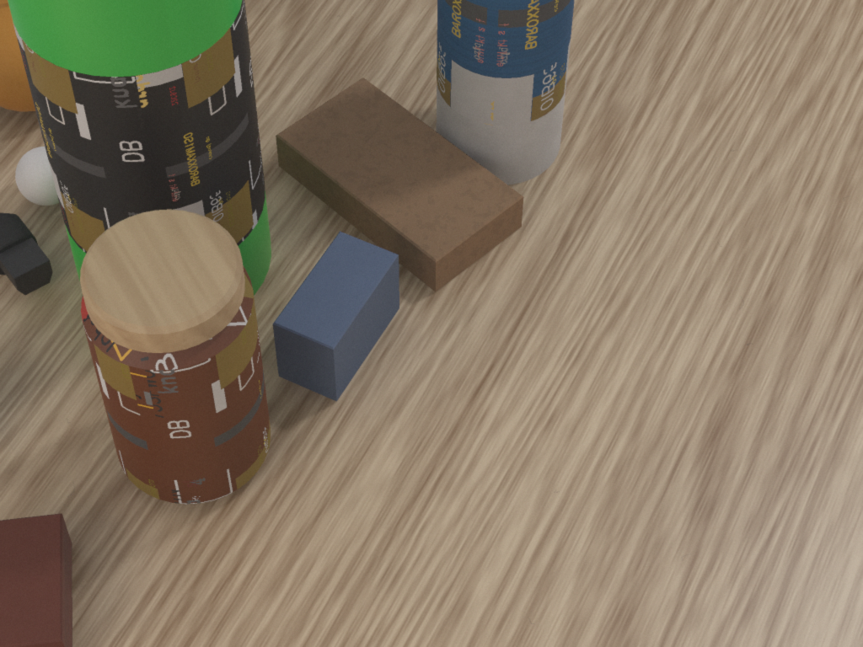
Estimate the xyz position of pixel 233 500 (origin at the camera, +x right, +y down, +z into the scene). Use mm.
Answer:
(-81, 72, 684)

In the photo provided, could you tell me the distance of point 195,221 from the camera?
0.619 m

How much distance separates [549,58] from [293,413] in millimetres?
191

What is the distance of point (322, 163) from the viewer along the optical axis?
767mm

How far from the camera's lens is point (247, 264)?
72.9 centimetres

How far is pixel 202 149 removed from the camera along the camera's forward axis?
65.6cm

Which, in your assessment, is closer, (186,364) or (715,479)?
(186,364)

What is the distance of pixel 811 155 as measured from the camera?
80.3 centimetres

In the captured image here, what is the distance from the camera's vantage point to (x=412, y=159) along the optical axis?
769 mm

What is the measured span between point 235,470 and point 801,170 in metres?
0.313

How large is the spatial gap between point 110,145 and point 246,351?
0.097m

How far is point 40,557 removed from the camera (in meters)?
0.639

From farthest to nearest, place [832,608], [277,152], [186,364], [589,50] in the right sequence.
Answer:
1. [589,50]
2. [277,152]
3. [832,608]
4. [186,364]

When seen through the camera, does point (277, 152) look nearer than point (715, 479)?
No

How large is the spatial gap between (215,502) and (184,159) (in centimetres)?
14.0

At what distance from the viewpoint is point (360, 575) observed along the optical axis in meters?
0.663

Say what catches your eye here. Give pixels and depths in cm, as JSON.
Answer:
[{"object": "jar", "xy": [177, 355], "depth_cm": 60.2}, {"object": "box", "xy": [399, 183], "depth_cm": 76.0}]

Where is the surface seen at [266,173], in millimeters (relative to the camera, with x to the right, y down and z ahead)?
(-78, -71, 794)
